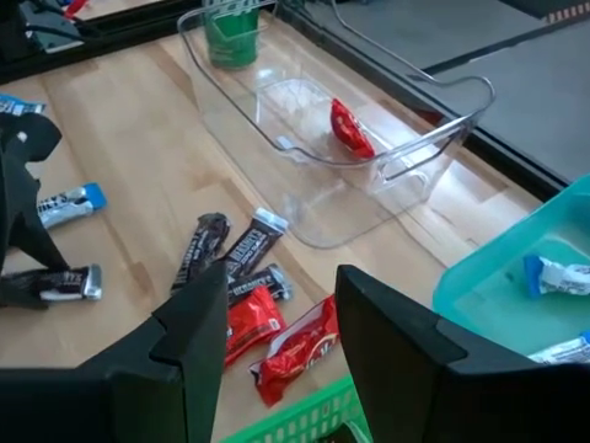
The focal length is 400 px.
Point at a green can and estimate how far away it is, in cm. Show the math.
Location: (232, 19)
Opposite edges: (205, 35), (257, 35)
Size in the image = 257 - 205 = 52 px
Physical size ~ 6.2 cm
Depth = focal length * physical size / size in the image = 400 * 6.2 / 52 = 47.7 cm
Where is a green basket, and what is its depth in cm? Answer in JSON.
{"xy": [302, 422], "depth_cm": 21.2}
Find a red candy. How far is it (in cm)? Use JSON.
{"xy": [302, 343], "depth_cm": 26.5}
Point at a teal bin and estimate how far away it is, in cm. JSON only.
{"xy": [588, 229], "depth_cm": 32.1}
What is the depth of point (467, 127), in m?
0.289
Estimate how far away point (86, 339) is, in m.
0.287
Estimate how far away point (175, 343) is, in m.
0.065
